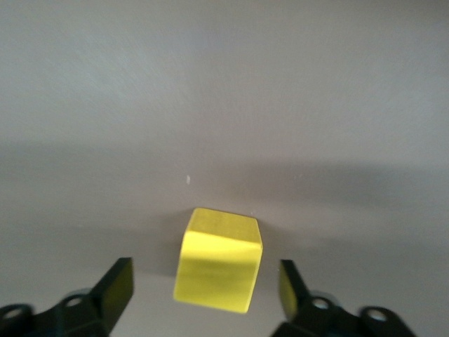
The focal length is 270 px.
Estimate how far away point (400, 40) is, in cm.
18.6
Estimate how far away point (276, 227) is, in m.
0.213
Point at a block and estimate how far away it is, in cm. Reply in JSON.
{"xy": [220, 256], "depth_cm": 16.8}
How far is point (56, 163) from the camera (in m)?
0.211
